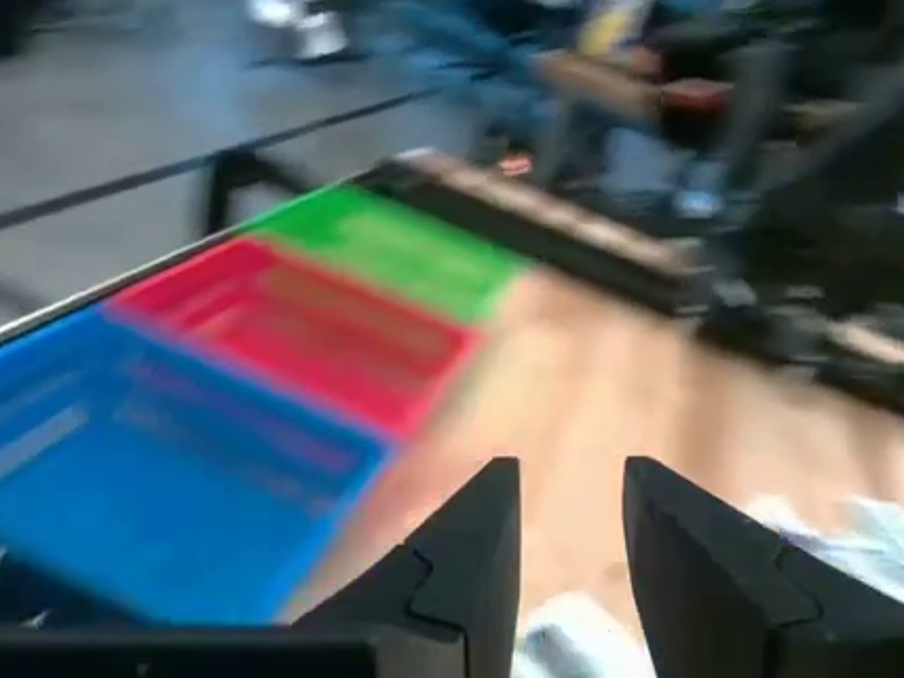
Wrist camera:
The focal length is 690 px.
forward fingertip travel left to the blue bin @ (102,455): 17.7cm
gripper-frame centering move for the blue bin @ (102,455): 19.6cm left, 8.3cm down
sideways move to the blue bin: 19.6cm left
